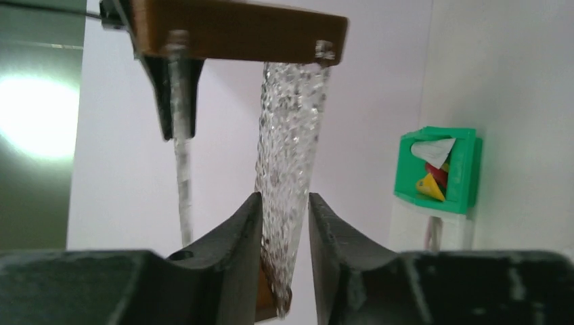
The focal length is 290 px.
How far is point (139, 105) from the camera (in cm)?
76.2
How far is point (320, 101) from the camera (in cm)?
12.0
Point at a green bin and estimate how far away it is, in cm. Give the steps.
Location: (465, 152)
Edges: (433, 208), (442, 128)
Size in the image = sqrt((442 - 433)^2 + (208 - 128)^2) = 81 px
Real size ≈ 12.1 cm
Distance from the camera = focal length * real size / size in the image = 290 * 12.1 / 81 = 43.3 cm
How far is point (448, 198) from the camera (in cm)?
41.6
